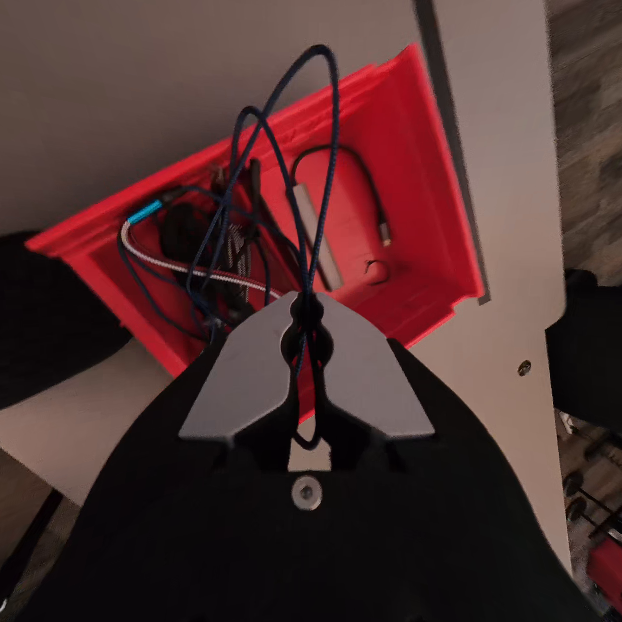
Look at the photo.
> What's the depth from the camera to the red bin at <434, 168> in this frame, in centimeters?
Around 22.2 centimeters.
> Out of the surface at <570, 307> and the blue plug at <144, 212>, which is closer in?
The blue plug at <144, 212>.
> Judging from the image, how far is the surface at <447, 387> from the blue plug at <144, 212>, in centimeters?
Around 19.3 centimeters.
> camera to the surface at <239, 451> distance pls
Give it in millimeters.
Around 60 millimeters.
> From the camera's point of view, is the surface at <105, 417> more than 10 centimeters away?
Yes.
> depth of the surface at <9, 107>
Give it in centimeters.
Around 20.1 centimeters.
